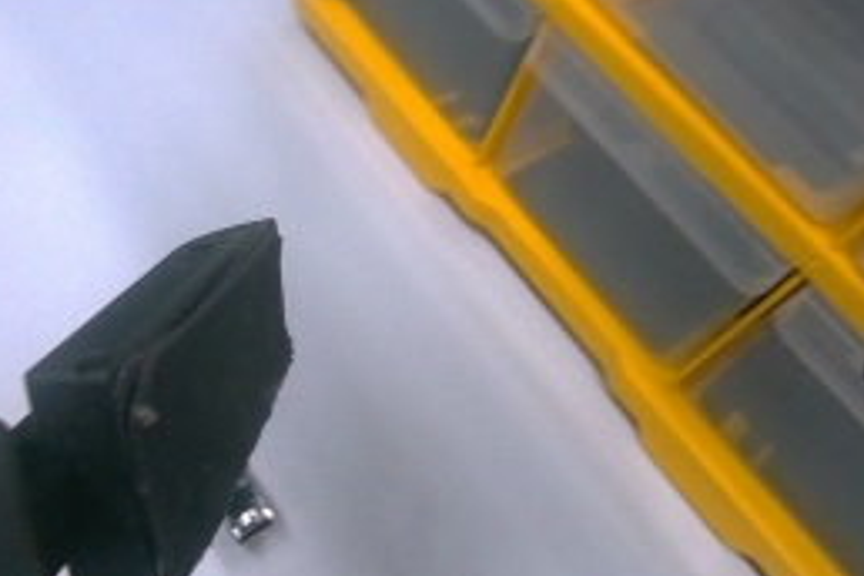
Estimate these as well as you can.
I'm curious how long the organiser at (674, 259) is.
4.2 inches.
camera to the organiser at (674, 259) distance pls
It's roughly 10.2 inches from the lens.
